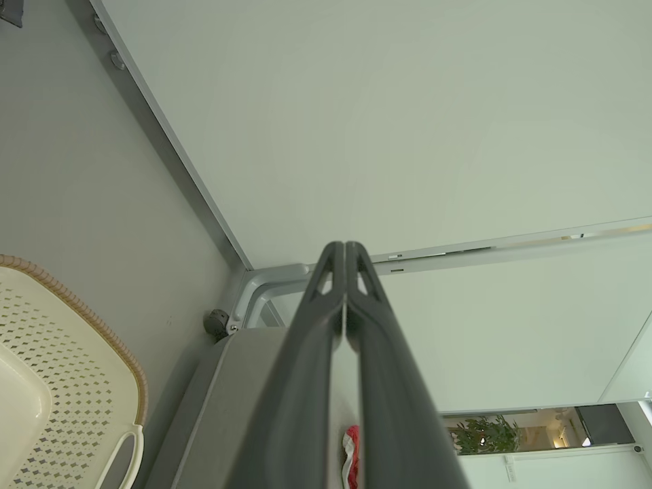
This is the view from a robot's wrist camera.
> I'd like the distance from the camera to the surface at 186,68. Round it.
24 inches
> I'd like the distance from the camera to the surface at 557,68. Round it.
22 inches
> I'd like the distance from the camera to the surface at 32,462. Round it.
16 inches
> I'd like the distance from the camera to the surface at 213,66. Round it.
24 inches
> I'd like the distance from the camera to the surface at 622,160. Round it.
26 inches
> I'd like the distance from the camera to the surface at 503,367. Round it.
46 inches
